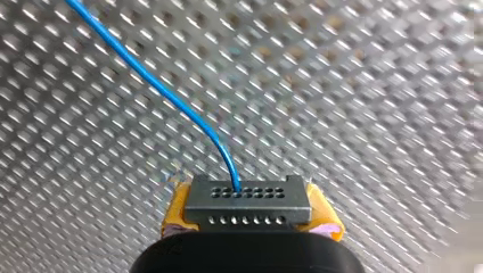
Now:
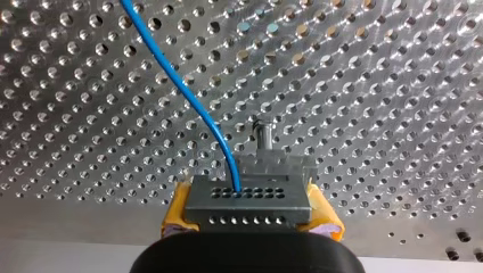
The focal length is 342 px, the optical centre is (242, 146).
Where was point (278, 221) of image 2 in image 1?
moved
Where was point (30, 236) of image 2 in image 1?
out of view
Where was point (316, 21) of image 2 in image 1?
hidden
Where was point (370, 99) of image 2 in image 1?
hidden
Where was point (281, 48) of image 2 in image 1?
hidden
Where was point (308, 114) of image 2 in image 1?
hidden
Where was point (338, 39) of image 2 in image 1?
hidden
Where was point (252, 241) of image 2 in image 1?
on the gripper
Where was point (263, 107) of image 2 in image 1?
hidden
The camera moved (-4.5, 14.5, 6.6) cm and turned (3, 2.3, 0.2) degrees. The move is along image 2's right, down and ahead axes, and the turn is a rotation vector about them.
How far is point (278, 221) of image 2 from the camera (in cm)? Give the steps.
Match in image 1: it moved, so can't triangulate
Depth by eye ≈ 11.3 cm
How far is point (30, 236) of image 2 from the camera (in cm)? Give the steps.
Match in image 1: out of view, so can't triangulate
Depth by eye ≈ 37.1 cm
